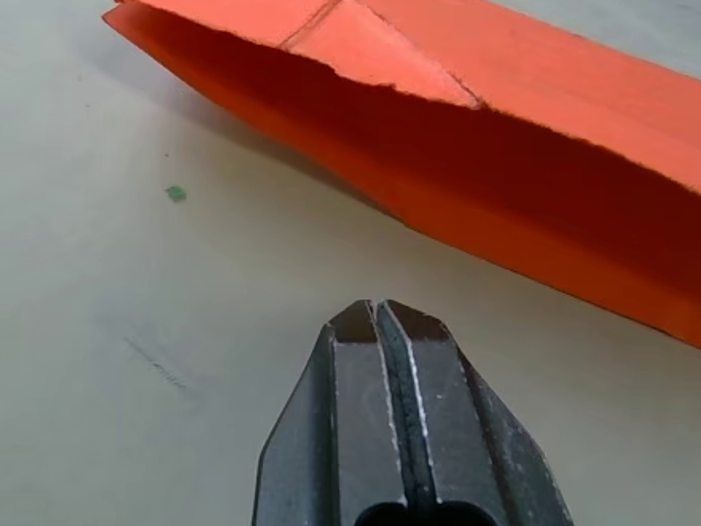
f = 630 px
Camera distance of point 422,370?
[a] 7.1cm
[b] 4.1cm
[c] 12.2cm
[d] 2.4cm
a
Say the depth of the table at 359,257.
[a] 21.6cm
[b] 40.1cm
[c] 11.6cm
c
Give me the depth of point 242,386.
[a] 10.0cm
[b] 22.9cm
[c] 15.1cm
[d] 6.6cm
a
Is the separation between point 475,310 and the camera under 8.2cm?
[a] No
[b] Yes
a
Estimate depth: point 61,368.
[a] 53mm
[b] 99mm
b
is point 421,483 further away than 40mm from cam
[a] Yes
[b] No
a
